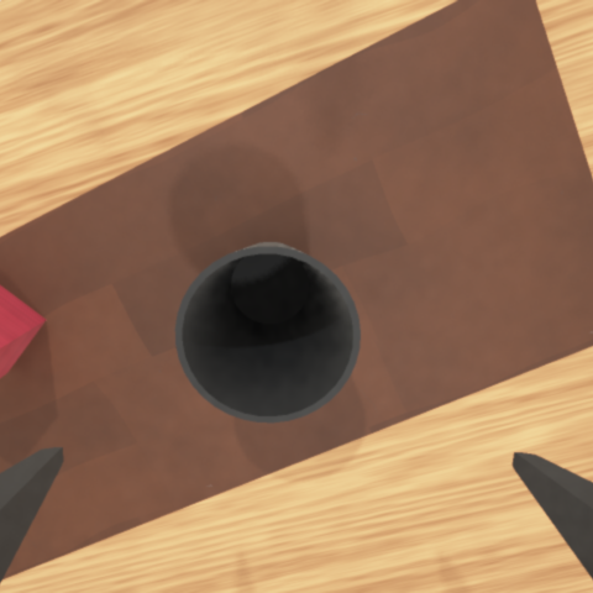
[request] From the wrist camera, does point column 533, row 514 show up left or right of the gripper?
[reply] Right
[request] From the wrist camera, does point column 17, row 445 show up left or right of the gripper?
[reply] Left
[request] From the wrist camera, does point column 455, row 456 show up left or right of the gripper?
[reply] Right
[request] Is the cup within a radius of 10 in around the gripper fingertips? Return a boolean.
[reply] True
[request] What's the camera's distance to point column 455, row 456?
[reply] 12.7 in
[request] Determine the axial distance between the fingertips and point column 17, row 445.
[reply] 7.9 in
